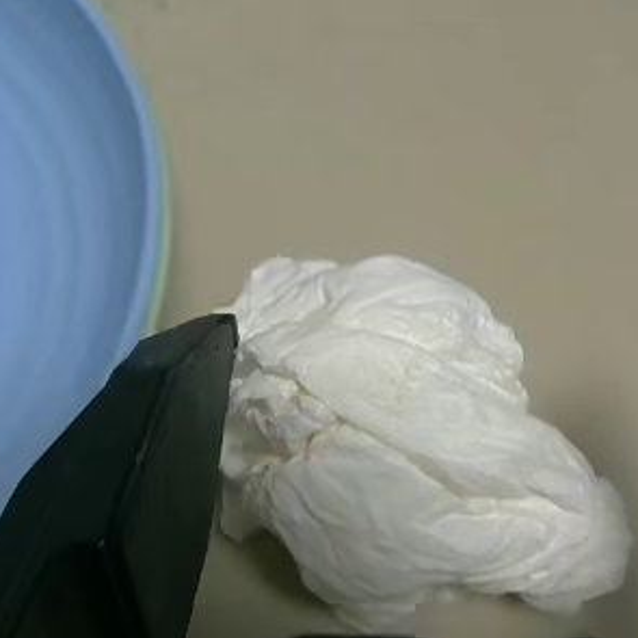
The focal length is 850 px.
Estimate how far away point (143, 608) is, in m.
0.08
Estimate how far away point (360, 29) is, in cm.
21.3
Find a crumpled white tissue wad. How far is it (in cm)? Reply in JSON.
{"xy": [416, 435], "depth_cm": 11.7}
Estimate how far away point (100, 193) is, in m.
0.15
